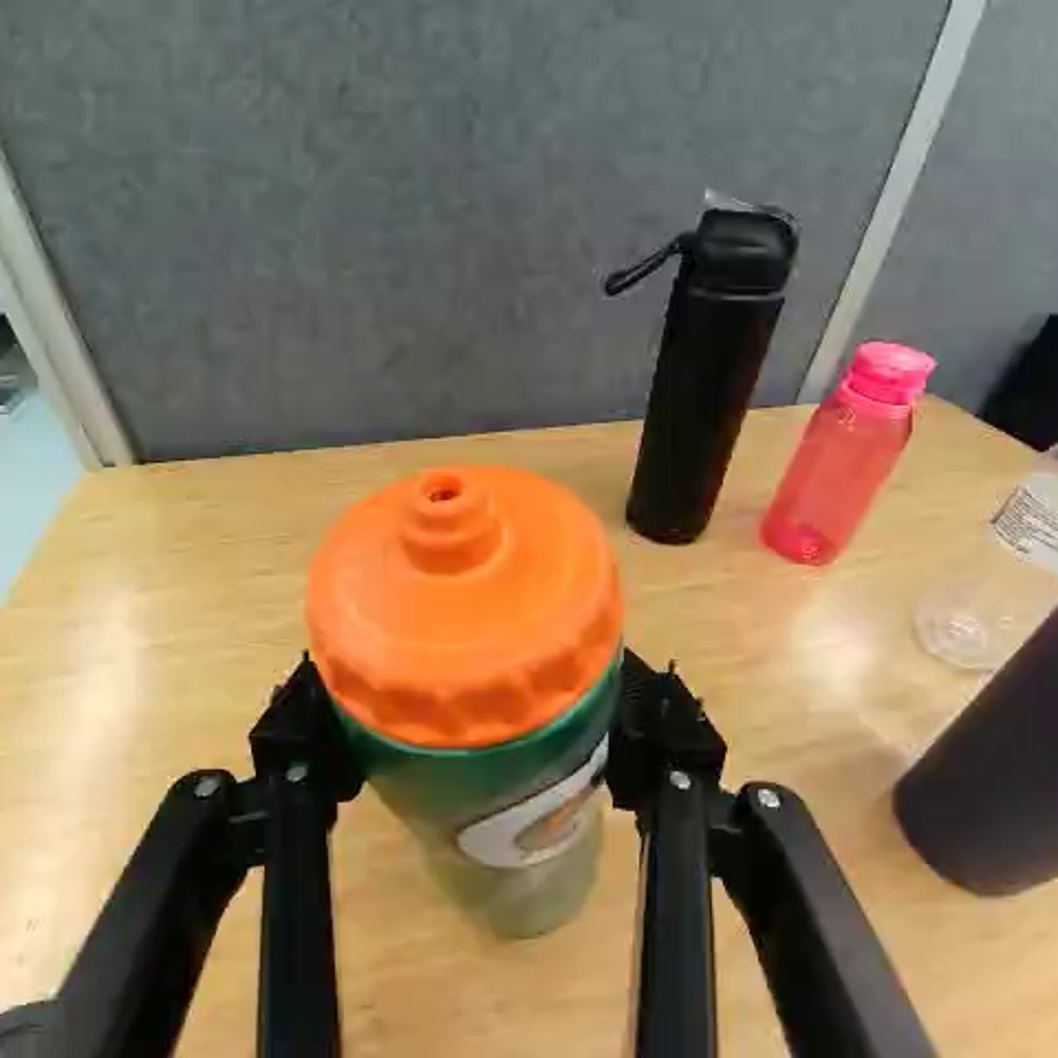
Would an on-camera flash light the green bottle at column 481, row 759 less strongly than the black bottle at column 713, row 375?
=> no
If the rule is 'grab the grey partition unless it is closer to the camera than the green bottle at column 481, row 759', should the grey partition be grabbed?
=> yes
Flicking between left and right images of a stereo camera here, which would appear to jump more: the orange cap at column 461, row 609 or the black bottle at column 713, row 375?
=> the orange cap
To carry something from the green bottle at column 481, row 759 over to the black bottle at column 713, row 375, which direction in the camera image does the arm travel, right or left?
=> right
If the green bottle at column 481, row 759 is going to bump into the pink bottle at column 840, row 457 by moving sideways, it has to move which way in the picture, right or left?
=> right
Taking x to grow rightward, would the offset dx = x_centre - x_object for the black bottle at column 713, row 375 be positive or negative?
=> negative
